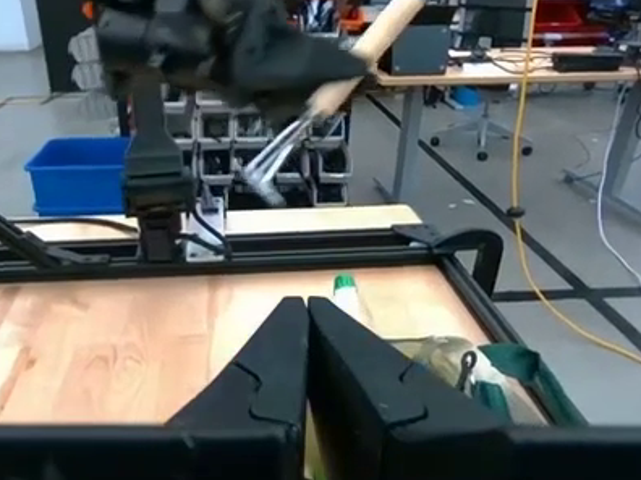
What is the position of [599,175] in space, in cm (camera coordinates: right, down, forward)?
(164.6, -39.0, 333.9)

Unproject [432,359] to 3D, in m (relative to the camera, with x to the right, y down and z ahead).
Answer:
(0.073, 0.080, 0.364)

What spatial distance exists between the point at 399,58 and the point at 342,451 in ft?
7.388

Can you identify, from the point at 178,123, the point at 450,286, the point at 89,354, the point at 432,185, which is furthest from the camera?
the point at 432,185

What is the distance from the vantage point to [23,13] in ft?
16.128

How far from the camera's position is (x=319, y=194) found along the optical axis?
246.2 cm

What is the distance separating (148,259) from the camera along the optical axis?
2.147 feet

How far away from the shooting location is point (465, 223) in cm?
280.1

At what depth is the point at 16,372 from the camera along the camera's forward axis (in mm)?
488

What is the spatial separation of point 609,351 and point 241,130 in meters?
1.636

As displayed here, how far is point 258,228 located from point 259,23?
469mm

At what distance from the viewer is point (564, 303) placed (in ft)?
7.335

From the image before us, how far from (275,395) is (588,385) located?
200.9cm

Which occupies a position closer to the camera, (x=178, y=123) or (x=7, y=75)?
(x=178, y=123)

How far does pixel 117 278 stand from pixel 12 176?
9.185 ft

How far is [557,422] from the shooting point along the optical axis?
35.7 cm

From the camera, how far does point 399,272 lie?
0.702 m

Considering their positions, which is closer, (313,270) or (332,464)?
(332,464)

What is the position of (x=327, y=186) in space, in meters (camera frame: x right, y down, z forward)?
(0.024, -0.249, 2.452)

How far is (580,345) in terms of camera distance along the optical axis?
2.004 m

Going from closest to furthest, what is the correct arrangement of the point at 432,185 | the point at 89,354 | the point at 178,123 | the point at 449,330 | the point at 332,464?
the point at 332,464 → the point at 89,354 → the point at 449,330 → the point at 178,123 → the point at 432,185

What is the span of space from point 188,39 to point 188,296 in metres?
0.387

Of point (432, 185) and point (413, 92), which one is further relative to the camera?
point (432, 185)
